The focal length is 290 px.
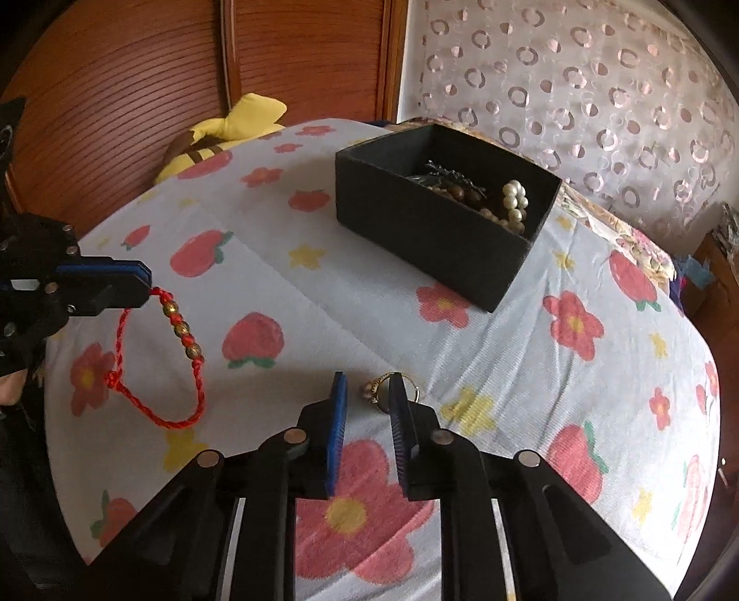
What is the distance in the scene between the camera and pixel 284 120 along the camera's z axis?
2.561ft

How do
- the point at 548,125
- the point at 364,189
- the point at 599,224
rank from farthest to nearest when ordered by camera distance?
the point at 548,125 > the point at 599,224 > the point at 364,189

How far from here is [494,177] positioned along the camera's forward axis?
207mm

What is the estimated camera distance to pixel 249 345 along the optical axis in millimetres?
140

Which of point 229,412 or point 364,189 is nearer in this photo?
point 229,412

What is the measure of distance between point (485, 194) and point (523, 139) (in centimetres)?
188.0

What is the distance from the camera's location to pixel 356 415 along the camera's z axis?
122mm

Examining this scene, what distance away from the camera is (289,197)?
0.740ft

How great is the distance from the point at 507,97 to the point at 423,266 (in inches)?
78.29

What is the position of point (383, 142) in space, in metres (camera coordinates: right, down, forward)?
(0.011, -0.123, 0.182)

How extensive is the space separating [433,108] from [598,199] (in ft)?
4.446

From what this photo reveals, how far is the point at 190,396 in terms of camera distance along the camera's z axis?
0.120 meters

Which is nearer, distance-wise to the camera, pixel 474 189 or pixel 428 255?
pixel 428 255

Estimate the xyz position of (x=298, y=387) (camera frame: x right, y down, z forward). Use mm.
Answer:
(-33, 36, 128)

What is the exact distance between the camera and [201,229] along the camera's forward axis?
0.652 feet

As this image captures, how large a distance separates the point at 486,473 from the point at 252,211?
9.26 inches

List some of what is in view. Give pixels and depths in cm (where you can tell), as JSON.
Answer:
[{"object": "yellow plush toy", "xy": [221, 134], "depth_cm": 50.6}, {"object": "black box", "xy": [429, 230], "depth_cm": 15.1}, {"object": "pearl strand", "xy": [513, 203]}, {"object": "bed", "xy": [508, 370], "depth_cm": 13.7}, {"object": "gold ring", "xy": [373, 389]}, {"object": "red cord bracelet", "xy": [178, 351]}]

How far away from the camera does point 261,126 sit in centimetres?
53.4
